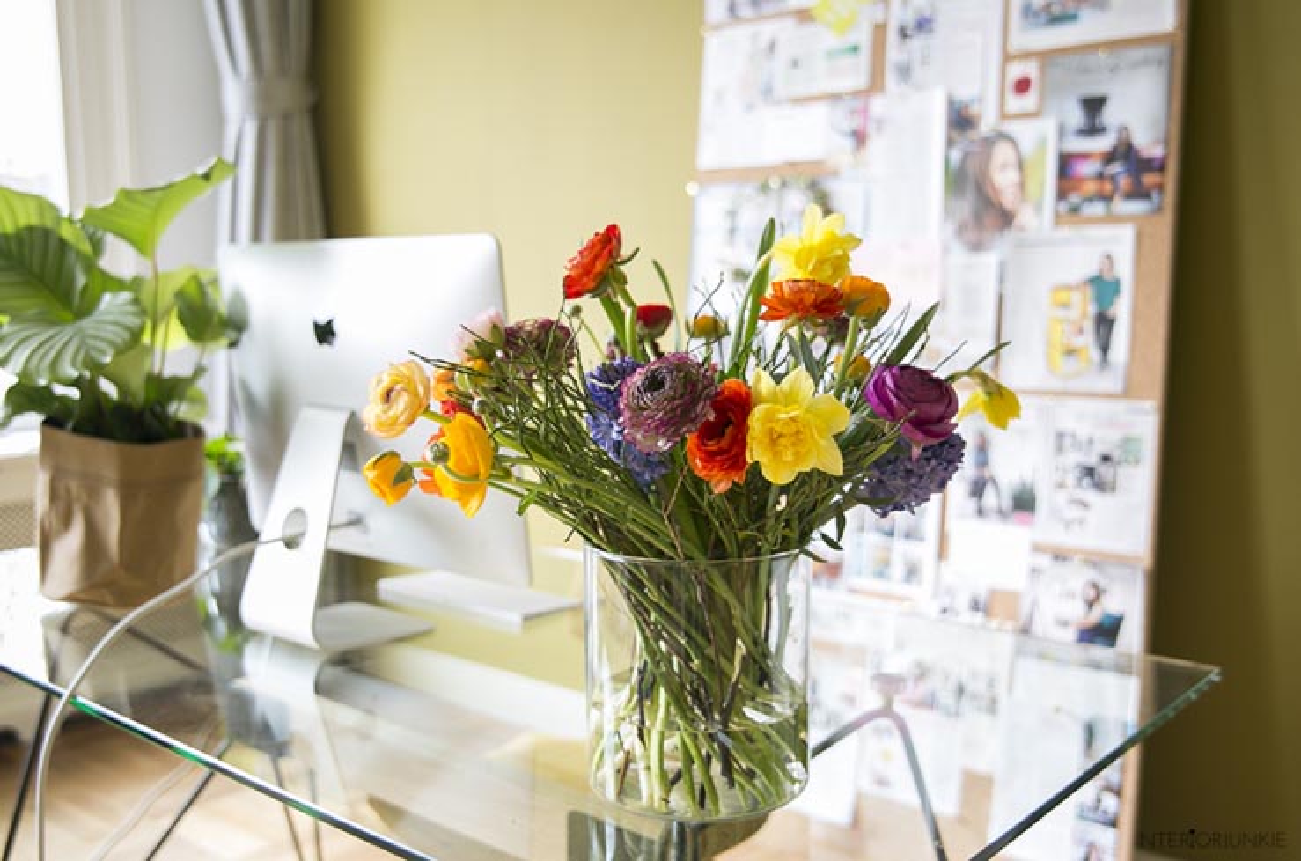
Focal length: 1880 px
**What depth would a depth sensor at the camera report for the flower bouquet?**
1.52 m

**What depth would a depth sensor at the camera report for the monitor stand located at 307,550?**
2.03 m

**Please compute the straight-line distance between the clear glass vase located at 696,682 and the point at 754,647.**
0.06 m

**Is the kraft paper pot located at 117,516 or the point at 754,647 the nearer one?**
The point at 754,647

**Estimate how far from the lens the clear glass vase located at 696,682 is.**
1.55 m

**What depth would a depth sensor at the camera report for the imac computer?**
2.05 m

